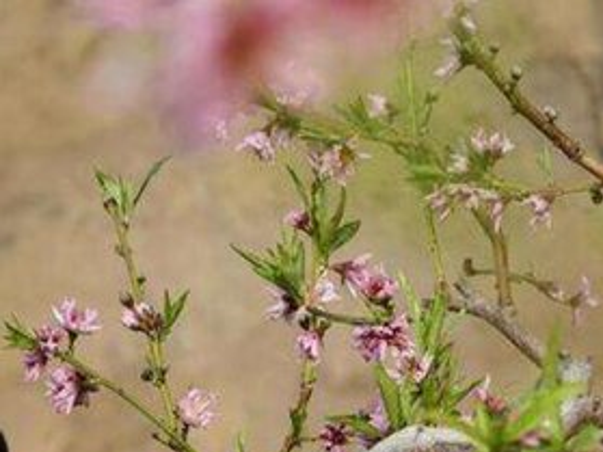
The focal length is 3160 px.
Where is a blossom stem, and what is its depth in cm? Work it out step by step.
Location: (154, 334)
Edges: (115, 213), (176, 429)
Size in pixels = √((176 - 115)² + (429 - 213)²) = 224 px
Real size ≈ 16.0 cm
Depth = focal length × real size / size in pixels = 3160 × 16.0 / 224 = 225.7 cm
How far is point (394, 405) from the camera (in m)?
2.253
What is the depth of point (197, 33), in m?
1.418
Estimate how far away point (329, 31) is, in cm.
141.0
